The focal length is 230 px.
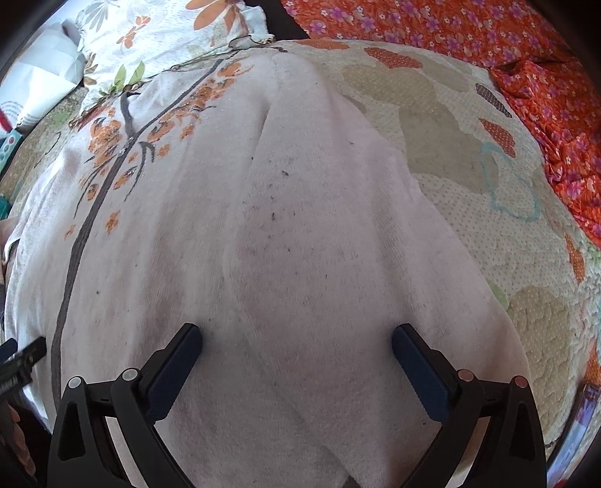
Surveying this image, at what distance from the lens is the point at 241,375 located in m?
0.098

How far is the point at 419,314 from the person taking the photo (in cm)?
10.8

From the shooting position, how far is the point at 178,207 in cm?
13.0

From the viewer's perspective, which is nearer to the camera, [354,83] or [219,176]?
[219,176]

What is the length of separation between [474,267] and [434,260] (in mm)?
32

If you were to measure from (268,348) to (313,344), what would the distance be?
21mm

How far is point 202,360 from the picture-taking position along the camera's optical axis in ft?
0.329

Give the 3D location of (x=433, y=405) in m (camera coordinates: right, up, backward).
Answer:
(0.050, -0.053, -0.060)

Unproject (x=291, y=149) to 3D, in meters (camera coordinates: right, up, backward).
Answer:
(-0.003, 0.064, -0.125)

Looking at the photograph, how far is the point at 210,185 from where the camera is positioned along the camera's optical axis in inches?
5.29

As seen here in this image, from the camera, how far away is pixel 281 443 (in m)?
0.085

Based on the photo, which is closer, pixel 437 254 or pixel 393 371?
pixel 393 371

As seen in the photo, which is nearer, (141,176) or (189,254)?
(189,254)

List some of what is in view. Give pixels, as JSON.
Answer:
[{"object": "white bag", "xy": [34, 86]}, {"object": "floral pillow", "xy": [162, 41]}]

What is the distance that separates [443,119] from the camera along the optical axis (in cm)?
16.7

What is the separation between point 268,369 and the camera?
0.097 m

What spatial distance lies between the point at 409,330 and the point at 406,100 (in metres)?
0.223

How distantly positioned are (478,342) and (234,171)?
0.184 metres
